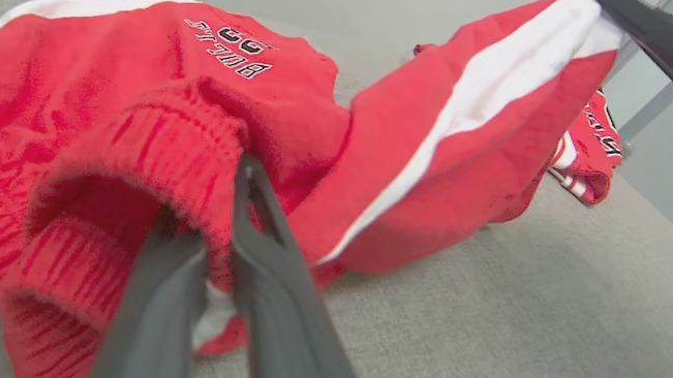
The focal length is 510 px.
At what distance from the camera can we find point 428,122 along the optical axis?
0.197 metres

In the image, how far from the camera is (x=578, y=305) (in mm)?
340

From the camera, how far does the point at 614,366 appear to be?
322mm

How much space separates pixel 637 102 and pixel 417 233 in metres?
1.323

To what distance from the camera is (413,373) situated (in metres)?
0.225

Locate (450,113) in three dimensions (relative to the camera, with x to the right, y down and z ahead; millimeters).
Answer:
(43, -30, 207)

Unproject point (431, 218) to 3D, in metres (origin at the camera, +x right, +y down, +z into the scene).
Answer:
(0.038, 0.012, 0.226)

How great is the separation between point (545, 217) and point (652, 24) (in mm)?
172

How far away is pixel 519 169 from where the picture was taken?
0.848ft

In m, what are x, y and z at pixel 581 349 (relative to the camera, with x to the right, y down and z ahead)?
(0.129, 0.085, 0.311)

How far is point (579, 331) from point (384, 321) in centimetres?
14.6

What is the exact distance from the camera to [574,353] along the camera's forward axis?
0.304 metres

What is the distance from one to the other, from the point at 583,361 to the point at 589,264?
101mm

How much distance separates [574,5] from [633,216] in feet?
1.050

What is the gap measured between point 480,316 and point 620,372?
0.101 metres

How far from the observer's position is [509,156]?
0.252 metres

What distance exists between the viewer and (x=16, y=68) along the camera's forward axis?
166mm

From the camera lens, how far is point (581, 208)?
457mm
